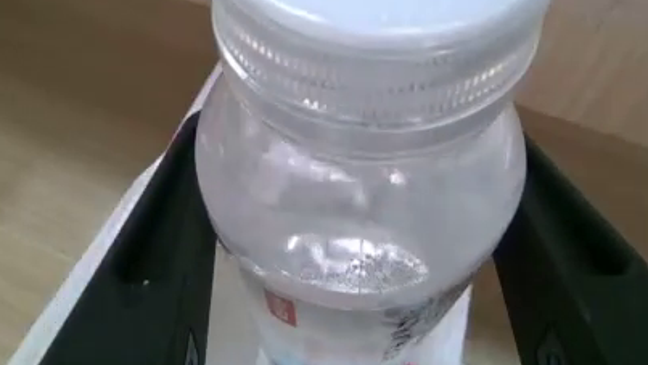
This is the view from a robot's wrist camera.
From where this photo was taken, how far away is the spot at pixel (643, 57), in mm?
370
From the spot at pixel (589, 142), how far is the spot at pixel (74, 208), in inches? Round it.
16
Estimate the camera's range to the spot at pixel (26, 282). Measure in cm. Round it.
38
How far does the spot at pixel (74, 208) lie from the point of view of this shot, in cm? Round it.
40
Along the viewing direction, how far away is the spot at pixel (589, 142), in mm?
438
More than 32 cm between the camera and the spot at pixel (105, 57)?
Yes.
